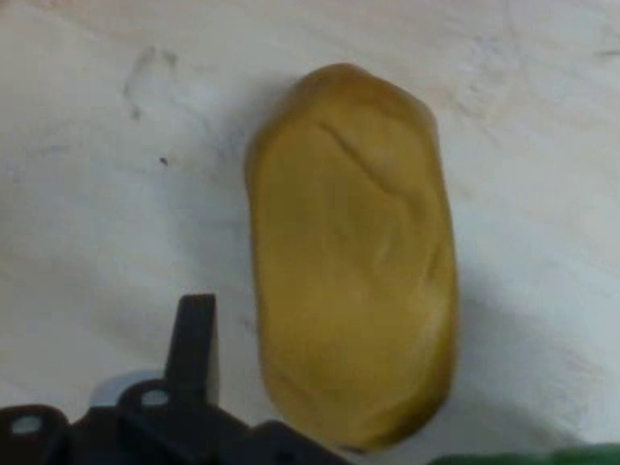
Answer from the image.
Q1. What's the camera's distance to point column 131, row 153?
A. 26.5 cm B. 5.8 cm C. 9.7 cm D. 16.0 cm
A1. A

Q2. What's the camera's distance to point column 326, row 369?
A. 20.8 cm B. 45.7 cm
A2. A

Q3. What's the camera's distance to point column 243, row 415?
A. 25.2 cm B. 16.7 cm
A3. A

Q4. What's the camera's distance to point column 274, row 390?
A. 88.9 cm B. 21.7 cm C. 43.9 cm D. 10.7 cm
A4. B

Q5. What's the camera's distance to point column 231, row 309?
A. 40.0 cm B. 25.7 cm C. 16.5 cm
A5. B

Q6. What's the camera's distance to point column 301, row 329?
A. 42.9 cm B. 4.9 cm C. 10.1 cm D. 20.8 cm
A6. D

